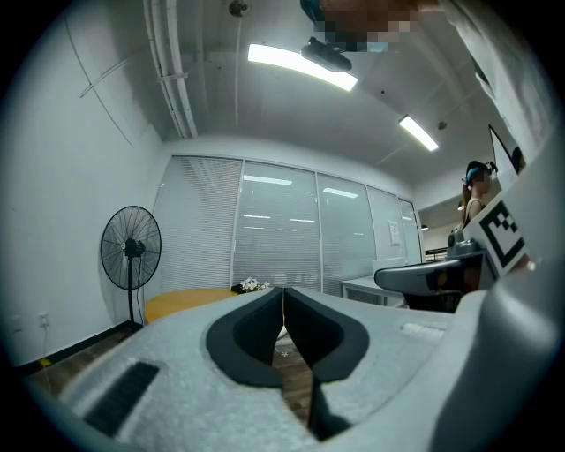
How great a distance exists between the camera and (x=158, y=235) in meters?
1.11

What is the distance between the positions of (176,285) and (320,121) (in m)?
3.59

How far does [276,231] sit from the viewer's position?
164.1 centimetres

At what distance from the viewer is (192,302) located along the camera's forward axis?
71.1 centimetres

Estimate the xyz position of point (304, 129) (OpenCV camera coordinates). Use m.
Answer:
(0.444, -1.838, 2.302)

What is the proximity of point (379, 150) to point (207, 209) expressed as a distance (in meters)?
3.99

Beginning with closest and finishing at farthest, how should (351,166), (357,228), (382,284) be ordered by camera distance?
1. (382,284)
2. (357,228)
3. (351,166)

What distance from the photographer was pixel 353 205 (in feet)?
6.80

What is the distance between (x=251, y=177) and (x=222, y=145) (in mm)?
755

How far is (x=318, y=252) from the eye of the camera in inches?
66.85

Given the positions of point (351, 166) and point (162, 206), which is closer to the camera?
point (162, 206)

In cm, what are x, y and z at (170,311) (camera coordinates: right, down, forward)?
(-59.4, 47.9, 50.8)

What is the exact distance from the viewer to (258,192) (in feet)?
5.67

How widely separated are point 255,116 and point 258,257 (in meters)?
2.48

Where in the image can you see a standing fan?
(131, 250)

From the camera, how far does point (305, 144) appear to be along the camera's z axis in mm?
2194

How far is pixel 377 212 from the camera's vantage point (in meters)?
2.18

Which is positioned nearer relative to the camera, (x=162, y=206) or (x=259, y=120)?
(x=162, y=206)
